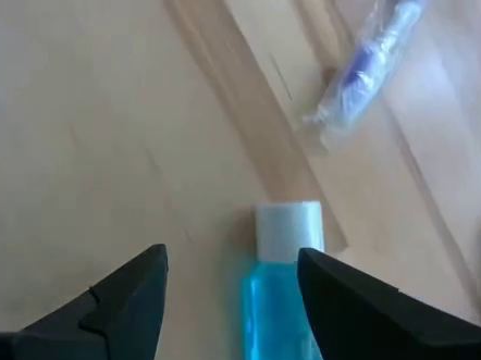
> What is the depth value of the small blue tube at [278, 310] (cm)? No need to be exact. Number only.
12
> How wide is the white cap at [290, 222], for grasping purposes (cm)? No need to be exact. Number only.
3
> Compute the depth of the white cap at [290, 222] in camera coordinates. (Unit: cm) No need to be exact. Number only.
13
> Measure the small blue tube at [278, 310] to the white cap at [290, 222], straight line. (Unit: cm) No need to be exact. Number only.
3
